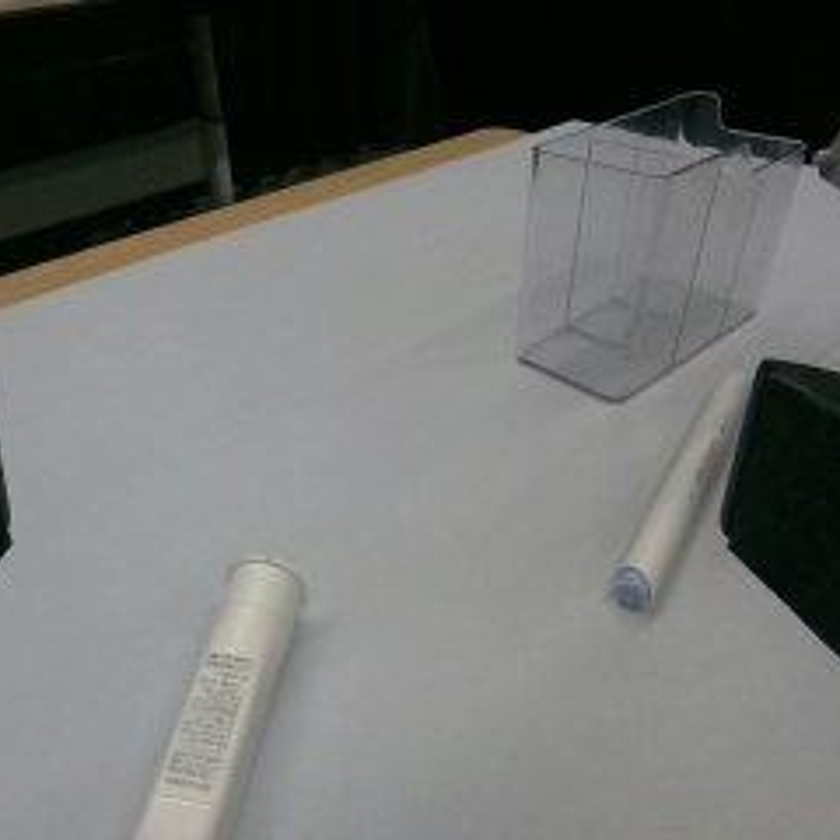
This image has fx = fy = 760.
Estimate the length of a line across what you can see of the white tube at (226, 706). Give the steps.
True size ≈ 2.1 cm
Edge pixels: (189, 693), (261, 719)
Size in pixels = sqrt((261 - 189)^2 + (719 - 693)^2) = 77 px
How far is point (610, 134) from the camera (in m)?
0.351
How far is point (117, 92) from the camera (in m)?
2.083
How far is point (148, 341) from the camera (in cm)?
42.0
